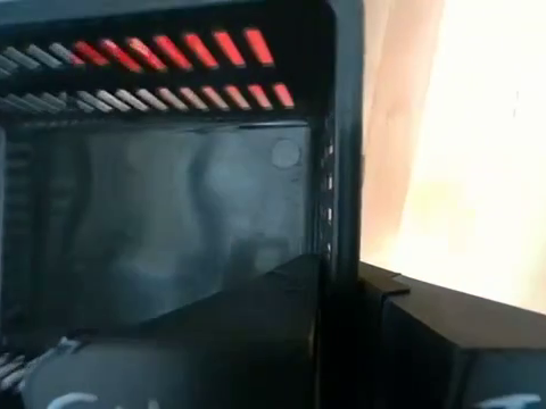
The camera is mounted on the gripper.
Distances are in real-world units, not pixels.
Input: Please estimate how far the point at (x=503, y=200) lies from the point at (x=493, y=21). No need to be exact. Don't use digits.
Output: Sixteen centimetres
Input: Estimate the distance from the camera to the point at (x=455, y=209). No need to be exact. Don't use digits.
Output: Thirty-three centimetres
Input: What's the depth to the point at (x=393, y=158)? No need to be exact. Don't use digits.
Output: Thirty-six centimetres
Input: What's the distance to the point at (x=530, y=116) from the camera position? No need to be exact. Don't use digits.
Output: Thirty-one centimetres
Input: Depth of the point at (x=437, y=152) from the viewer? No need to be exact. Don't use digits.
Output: Thirty-four centimetres
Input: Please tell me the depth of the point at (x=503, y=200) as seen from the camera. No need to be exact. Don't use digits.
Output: Thirty-two centimetres
